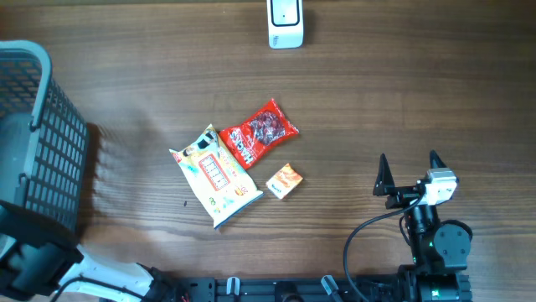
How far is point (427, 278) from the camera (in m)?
0.646
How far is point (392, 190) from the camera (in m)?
0.681
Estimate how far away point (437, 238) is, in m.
0.587
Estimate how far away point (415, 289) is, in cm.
63.7
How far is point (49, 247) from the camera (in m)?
0.470
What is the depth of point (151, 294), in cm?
67.4
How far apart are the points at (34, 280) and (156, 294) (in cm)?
25.5
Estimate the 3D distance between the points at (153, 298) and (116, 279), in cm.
11.6
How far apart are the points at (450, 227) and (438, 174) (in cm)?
17.4
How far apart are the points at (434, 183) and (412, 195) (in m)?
0.098
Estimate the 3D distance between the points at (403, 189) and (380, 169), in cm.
6.9
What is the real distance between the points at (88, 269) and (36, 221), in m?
0.118
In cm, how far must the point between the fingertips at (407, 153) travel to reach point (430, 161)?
5.1
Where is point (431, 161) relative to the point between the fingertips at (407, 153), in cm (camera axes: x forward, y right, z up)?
0.3, 4.8, -1.6
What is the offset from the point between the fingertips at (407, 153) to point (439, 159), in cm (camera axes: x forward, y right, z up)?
-2.0, 5.3, -1.3
